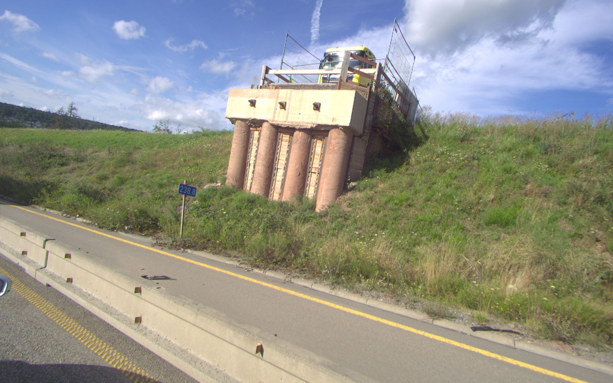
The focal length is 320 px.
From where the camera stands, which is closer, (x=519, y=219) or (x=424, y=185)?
(x=519, y=219)

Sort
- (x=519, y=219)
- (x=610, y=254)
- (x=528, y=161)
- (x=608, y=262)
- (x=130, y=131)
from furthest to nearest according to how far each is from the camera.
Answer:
(x=130, y=131)
(x=528, y=161)
(x=519, y=219)
(x=610, y=254)
(x=608, y=262)

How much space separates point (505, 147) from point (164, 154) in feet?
56.8

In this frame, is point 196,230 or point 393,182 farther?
point 393,182

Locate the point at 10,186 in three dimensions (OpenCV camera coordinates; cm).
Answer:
(-1242, -53, 1315)

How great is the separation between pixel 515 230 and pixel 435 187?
9.21ft

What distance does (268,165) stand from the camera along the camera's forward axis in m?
12.9

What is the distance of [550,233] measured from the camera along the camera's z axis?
8135 millimetres

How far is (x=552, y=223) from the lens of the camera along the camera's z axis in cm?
841

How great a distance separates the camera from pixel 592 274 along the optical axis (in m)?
6.84

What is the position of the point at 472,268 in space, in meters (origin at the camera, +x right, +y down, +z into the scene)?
(3.63, 1.46, 6.93)

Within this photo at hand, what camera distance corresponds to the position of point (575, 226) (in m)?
8.25

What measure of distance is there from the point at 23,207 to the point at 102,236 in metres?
5.38

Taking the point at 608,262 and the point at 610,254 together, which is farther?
the point at 610,254

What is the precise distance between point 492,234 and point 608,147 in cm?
663

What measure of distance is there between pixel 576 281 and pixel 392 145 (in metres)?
8.45

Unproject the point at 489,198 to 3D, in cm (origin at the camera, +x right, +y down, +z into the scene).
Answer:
(562, -5, 974)

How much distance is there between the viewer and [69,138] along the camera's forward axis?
3640 cm

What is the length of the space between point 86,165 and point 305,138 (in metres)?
16.7

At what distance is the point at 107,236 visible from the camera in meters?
7.63

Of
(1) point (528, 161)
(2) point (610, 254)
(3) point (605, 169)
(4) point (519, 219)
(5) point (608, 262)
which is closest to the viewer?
(5) point (608, 262)

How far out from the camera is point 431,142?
13916 mm

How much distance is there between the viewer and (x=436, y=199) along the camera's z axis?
10220 mm
